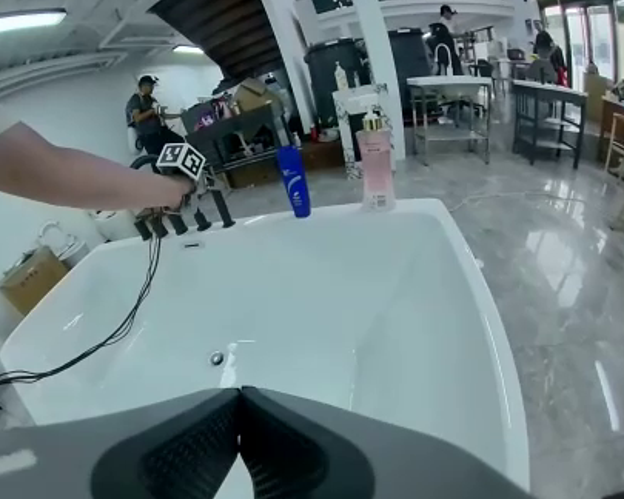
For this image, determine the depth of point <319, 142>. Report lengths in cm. 260.3 cm
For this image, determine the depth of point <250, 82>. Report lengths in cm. 240.0 cm
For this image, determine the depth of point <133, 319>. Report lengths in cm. 92.7 cm
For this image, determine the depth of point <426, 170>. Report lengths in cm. 223.3 cm
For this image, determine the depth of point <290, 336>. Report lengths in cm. 79.2 cm
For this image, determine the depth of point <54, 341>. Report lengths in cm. 54.7 cm
